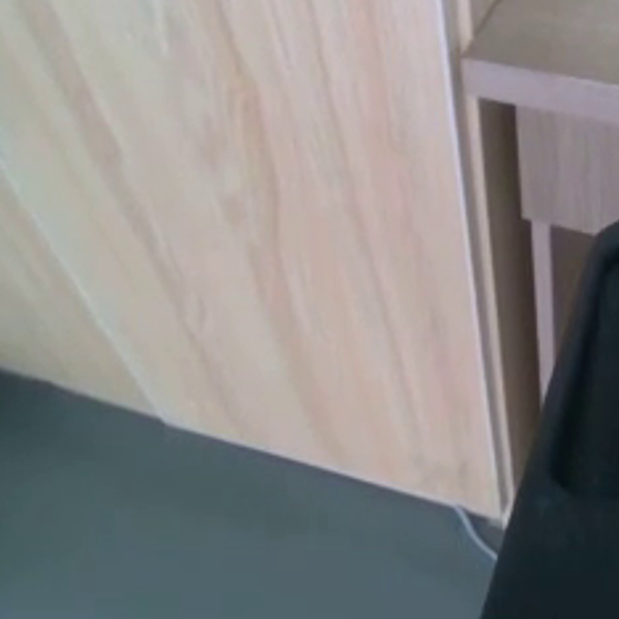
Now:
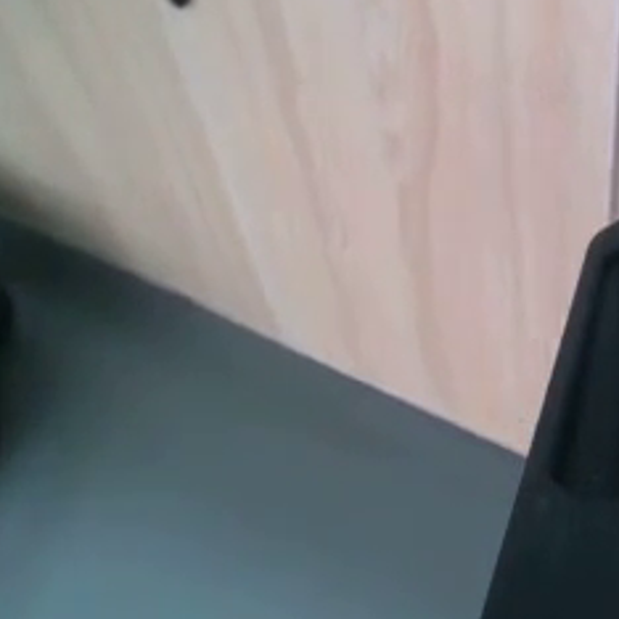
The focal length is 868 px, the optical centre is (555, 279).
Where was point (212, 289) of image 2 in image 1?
[70, 372]
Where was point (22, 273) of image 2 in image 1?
out of view
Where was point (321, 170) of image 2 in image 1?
[162, 242]
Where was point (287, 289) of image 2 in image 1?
[149, 365]
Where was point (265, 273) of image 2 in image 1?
[123, 351]
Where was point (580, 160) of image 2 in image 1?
[432, 208]
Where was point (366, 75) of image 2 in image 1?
[191, 141]
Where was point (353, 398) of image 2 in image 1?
[241, 464]
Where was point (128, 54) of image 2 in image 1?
out of view
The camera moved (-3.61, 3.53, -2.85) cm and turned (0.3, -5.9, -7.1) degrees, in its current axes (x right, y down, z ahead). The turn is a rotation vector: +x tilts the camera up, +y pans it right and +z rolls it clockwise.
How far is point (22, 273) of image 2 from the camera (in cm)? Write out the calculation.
Match in image 1: out of view, so can't triangulate
Estimated depth: about 123.3 cm
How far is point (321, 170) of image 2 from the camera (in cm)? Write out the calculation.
Match in image 1: (162, 242)
Lens distortion: small
Corrected for the turn = (162, 242) rotated by (-0.3, 5.9, 7.1) degrees = (272, 207)
Parallax in x = 272 - 321 = -49 px
Pixels from centre = 272 - 555 = -283 px
Depth = (focal length * move right - pixels from centre * move ahead) / parallax = (868 * (-3.61) - (-283) * (-2.85)) / (-49) = (-3133.48 - 806.55) / (-49) = -3940.03 / (-49) = 80.4 cm
